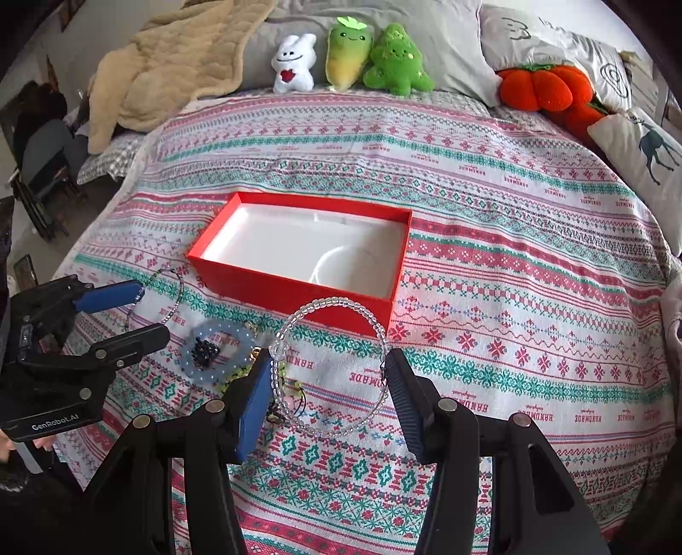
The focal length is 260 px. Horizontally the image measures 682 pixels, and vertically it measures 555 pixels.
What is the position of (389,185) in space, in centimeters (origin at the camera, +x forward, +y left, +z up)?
(28.7, -6.6, 12.0)

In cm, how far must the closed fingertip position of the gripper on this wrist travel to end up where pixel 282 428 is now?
8.8

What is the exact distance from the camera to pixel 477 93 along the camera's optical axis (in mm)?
497

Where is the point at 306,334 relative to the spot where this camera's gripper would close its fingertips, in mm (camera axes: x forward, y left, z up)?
(76, 23, 0)

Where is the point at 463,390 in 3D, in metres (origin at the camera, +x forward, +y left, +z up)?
(0.170, -0.098, -0.077)

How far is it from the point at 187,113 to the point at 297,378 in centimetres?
69.5

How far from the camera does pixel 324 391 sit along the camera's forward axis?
7.42 inches

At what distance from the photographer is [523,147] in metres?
0.304

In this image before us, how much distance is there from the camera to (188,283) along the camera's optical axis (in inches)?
9.51

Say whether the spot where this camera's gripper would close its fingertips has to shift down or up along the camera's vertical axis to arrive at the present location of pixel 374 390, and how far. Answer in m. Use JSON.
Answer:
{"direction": "down", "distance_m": 0.038}

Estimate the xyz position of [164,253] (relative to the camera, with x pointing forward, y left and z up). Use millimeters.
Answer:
(267, 204, 41)

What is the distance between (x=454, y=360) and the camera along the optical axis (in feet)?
0.595

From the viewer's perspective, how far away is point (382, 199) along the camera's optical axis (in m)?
0.278

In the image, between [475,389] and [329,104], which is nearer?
[475,389]

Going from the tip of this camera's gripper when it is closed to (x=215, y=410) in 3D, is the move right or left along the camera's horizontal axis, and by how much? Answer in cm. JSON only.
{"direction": "left", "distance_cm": 3.8}

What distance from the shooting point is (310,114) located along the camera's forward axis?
394 mm

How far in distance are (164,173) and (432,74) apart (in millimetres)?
677

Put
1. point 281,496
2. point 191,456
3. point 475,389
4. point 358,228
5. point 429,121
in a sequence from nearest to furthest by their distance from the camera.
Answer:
point 191,456
point 281,496
point 475,389
point 358,228
point 429,121

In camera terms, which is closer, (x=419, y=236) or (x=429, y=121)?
(x=419, y=236)

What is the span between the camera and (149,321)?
232 mm

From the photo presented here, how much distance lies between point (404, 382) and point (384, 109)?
0.436 m

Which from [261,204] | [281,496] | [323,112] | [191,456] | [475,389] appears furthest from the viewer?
[323,112]

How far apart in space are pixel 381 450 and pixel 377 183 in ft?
0.889

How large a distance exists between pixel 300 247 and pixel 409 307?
10.8 centimetres

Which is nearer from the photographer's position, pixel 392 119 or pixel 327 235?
pixel 327 235

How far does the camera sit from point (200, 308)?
0.779ft

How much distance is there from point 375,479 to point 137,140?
114.3 centimetres
